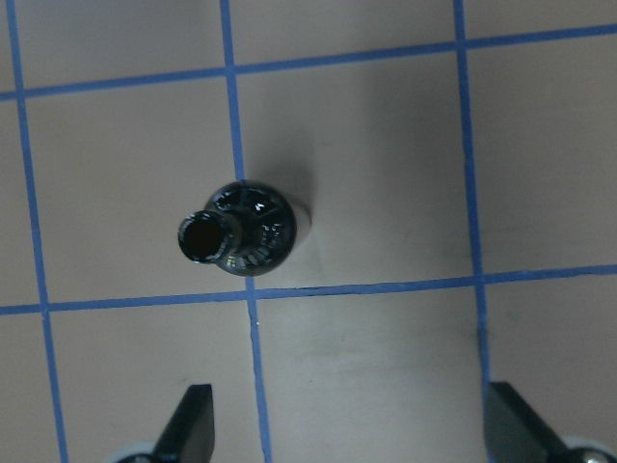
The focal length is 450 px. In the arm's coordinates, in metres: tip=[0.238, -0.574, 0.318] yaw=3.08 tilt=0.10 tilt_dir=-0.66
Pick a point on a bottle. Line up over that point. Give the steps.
Bottle: at (245, 229)
Spot straight below the gripper: (348, 272)
Error right in the picture ≈ -0.061 m
Error up in the picture ≈ 0.055 m
Picture right, in the arm's axes = (cos(yaw), sin(yaw)) = (cos(3.08), sin(3.08)) = (-0.998, 0.062)
Picture up, in the arm's axes = (-sin(yaw), cos(yaw)) = (-0.062, -0.998)
Move = error right · picture right + error up · picture up = -0.061 · (-0.998, 0.062) + 0.055 · (-0.062, -0.998) = (0.057, -0.059) m
Target = tip + move = (0.238, -0.574) + (0.057, -0.059) = (0.295, -0.633) m
Length of the move = √(0.057² + (-0.059)²) = 0.082 m
Already lined up (within 0.02 m)? 0.082 ≥ 0.02, so no
